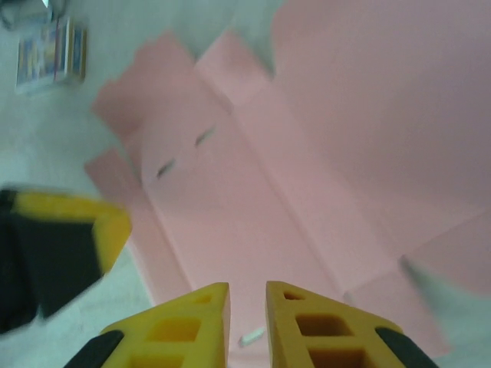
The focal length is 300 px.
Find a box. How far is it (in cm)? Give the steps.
Position in the image: (54, 51)
Opposite edges: (51, 24), (51, 86)
Apparent size = 86 − 24 = 62 px
Real size ≈ 6.4 cm
Depth = focal length × real size / apparent size = 300 × 6.4 / 62 = 31.0 cm
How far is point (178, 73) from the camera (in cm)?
25.7
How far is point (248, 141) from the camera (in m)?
0.223
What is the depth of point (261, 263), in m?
0.211
